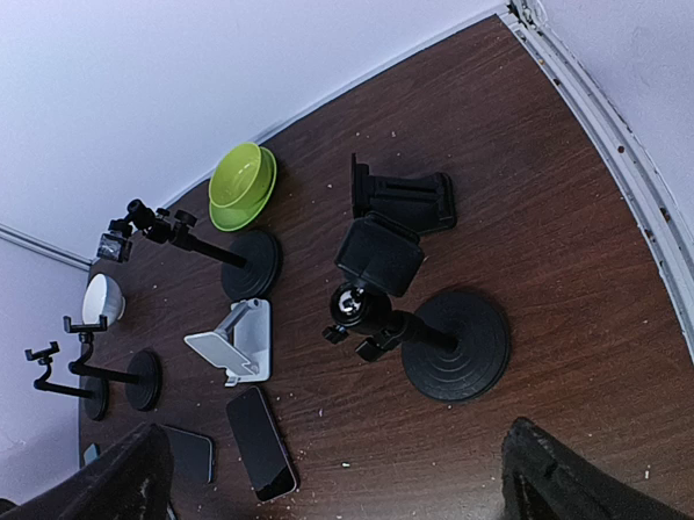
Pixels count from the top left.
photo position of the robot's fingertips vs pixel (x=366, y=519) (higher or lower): higher
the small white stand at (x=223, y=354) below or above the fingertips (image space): above
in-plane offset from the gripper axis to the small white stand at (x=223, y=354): left: 13 cm, down: 23 cm
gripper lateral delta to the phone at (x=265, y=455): left: 8 cm
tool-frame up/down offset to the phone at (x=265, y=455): down: 33 cm
